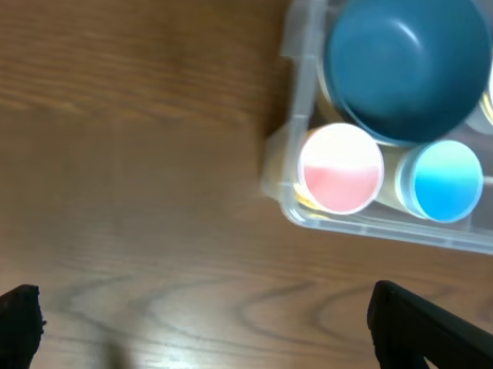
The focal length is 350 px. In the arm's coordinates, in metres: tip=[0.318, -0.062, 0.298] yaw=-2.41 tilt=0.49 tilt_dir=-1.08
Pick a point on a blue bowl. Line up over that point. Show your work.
Blue bowl: at (407, 57)
Where the gripper would land: (162, 213)
Gap right in the picture ≈ 0.273 m
Gap up in the picture ≈ 0.181 m
Picture right, in the arm's axes = (cos(yaw), sin(yaw)) = (cos(-2.41), sin(-2.41)) = (-0.744, -0.668)
Picture up, in the arm's axes = (-sin(yaw), cos(yaw)) = (0.668, -0.744)
Move = gap right · picture right + gap up · picture up = 0.273 · (-0.744, -0.668) + 0.181 · (0.668, -0.744) = (-0.082, -0.317) m
Goal = tip + move = (0.318, -0.062) + (-0.082, -0.317) = (0.236, -0.379) m
Length of the move = √((-0.082)² + (-0.317)²) = 0.327 m
Already lined up (within 0.02 m)? 0.327 ≥ 0.02, so no
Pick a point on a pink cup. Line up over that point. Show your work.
Pink cup: at (341, 169)
Where the gripper would land: (162, 213)
Gap right in the picture ≈ 0.148 m
Gap up in the picture ≈ 0.048 m
Picture right, in the arm's axes = (cos(yaw), sin(yaw)) = (cos(-2.41), sin(-2.41)) = (-0.744, -0.668)
Picture up, in the arm's axes = (-sin(yaw), cos(yaw)) = (0.668, -0.744)
Move = gap right · picture right + gap up · picture up = 0.148 · (-0.744, -0.668) + 0.048 · (0.668, -0.744) = (-0.078, -0.135) m
Goal = tip + move = (0.318, -0.062) + (-0.078, -0.135) = (0.240, -0.197) m
Length of the move = √((-0.078)² + (-0.135)²) = 0.156 m
Already lined up (within 0.02 m)? 0.156 ≥ 0.02, so no
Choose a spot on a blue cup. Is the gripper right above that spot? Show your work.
Blue cup: at (442, 179)
Where the gripper would land: (162, 213)
Gap right in the picture ≈ 0.263 m
Gap up in the picture ≈ 0.042 m
Picture right, in the arm's axes = (cos(yaw), sin(yaw)) = (cos(-2.41), sin(-2.41)) = (-0.744, -0.668)
Picture up, in the arm's axes = (-sin(yaw), cos(yaw)) = (0.668, -0.744)
Move = gap right · picture right + gap up · picture up = 0.263 · (-0.744, -0.668) + 0.042 · (0.668, -0.744) = (-0.168, -0.207) m
Goal = tip + move = (0.318, -0.062) + (-0.168, -0.207) = (0.150, -0.269) m
Length of the move = √((-0.168)² + (-0.207)²) = 0.267 m
Lined up (within 0.02 m)? 0.267 ≥ 0.02, so no
